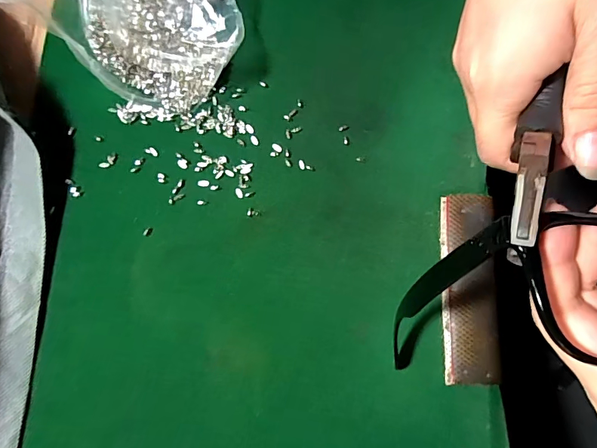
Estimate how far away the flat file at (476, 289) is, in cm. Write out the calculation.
Edges: (465, 194), (472, 385)
Real size ≈ 12.3 cm
Apparent size = √((472 - 465)² + (385 - 194)²) = 191 px
Focal length ≈ 420 px
Depth = focal length × real size / apparent size = 420 × 12.3 / 191 = 27.0 cm
